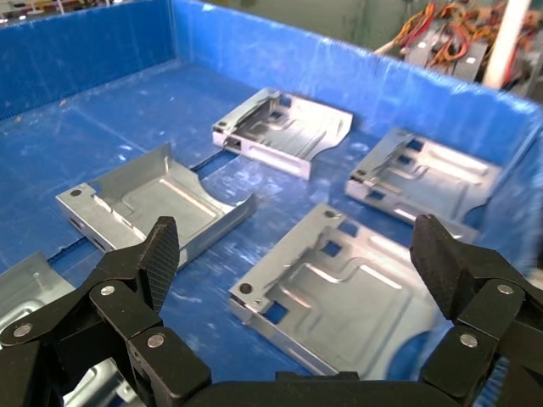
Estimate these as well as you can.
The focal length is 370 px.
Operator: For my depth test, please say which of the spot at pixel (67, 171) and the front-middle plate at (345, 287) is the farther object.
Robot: spot at pixel (67, 171)
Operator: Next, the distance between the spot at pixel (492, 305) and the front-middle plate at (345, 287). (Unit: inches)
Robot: 6.6
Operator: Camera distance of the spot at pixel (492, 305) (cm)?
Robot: 9.5
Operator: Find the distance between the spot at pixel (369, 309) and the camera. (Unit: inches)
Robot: 9.7
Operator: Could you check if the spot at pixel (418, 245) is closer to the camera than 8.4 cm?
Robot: no
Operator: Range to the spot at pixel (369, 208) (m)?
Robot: 0.327
